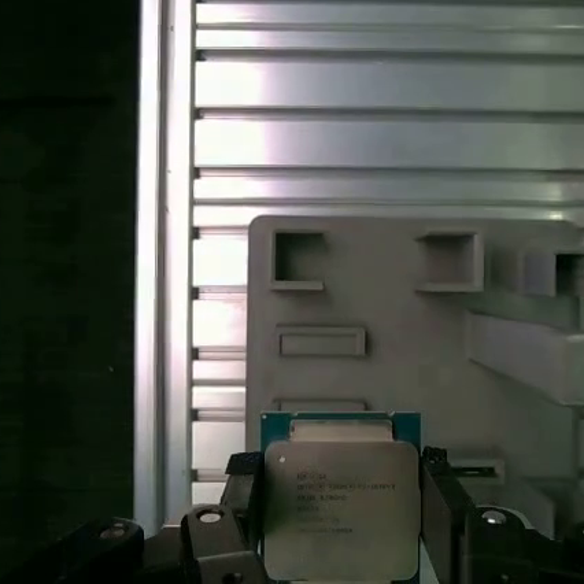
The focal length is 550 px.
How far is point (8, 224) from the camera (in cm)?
119.4
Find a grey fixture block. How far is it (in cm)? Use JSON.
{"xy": [572, 365], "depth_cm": 21.5}
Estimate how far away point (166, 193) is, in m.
0.362
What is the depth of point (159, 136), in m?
0.362
